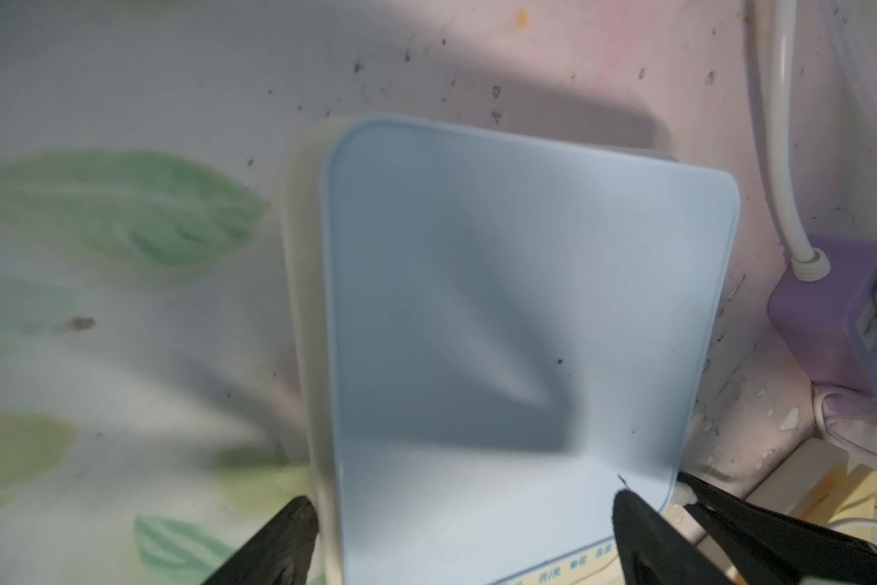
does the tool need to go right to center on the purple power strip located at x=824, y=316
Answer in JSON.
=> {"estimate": true}
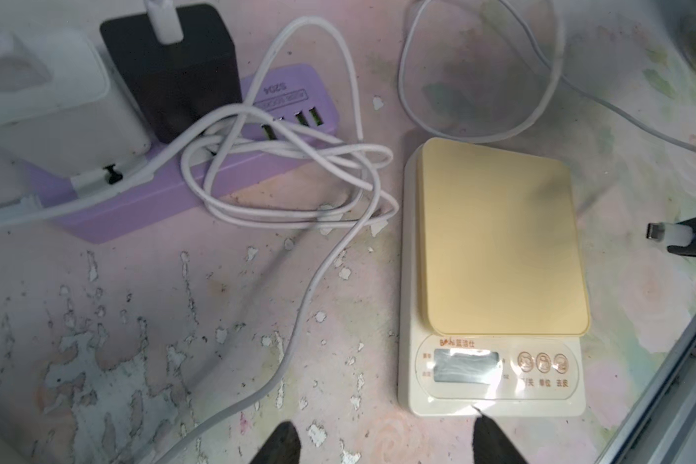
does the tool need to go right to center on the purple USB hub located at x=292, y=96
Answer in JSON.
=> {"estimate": false}
